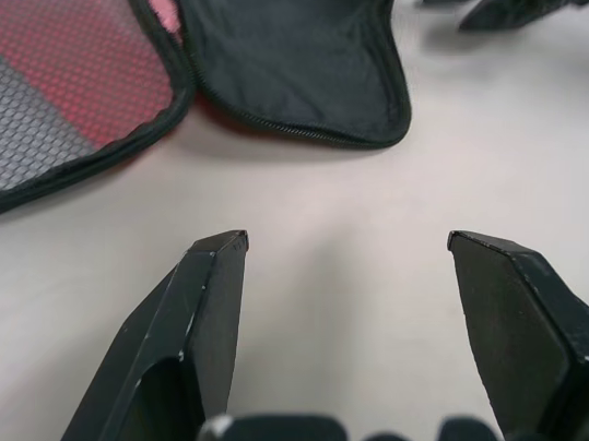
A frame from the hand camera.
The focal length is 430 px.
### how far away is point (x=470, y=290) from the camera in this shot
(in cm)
I'd say 9.3 centimetres.

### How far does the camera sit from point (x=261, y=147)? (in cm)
Around 18.7 centimetres.

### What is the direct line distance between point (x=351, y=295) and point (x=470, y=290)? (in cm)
About 6.2 centimetres apart.

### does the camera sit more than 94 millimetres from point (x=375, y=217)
yep

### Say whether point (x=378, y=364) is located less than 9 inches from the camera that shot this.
yep

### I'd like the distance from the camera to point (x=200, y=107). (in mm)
Its depth is about 190 millimetres.

